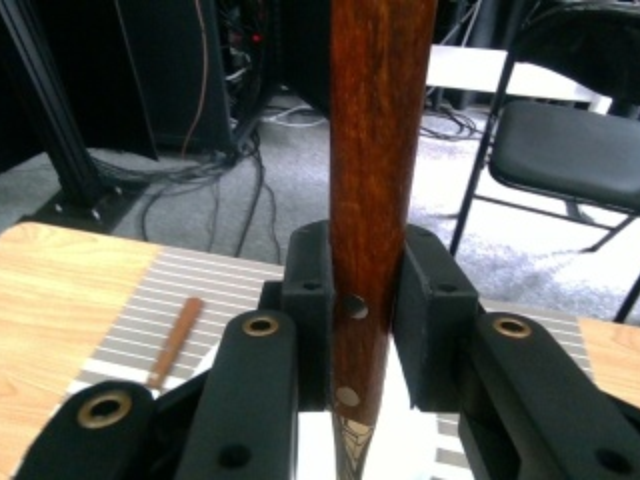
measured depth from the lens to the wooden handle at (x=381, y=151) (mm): 76
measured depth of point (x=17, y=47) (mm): 1106
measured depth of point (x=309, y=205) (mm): 1533
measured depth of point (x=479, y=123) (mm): 1956
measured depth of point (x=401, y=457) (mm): 330
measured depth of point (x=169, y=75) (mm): 1425
